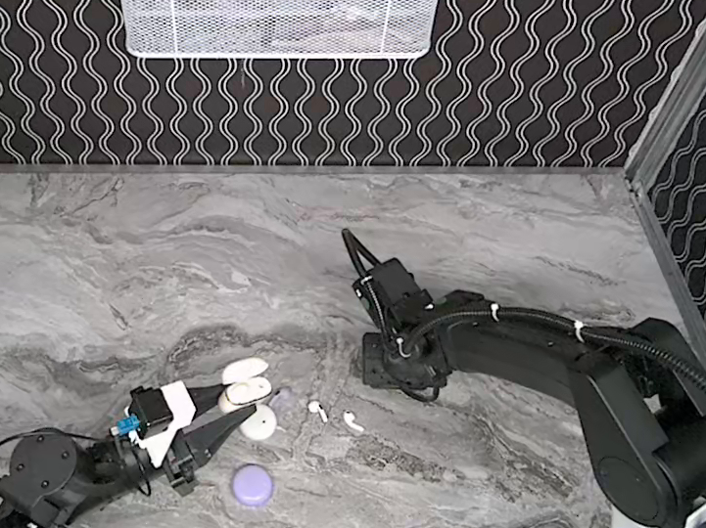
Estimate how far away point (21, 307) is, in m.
1.058
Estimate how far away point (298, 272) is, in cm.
110.5
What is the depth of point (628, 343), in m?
0.565
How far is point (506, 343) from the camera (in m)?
0.628
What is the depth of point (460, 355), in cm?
68.7
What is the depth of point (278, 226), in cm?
115.4
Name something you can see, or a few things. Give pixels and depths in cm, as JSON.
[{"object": "purple round disc", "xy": [252, 484], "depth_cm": 88.6}]
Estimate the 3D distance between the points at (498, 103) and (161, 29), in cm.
57.6
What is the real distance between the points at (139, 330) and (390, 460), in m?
0.384
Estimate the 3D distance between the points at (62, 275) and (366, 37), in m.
0.556
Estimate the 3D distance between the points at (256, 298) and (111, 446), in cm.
42.5
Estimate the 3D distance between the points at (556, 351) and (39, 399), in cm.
66.4
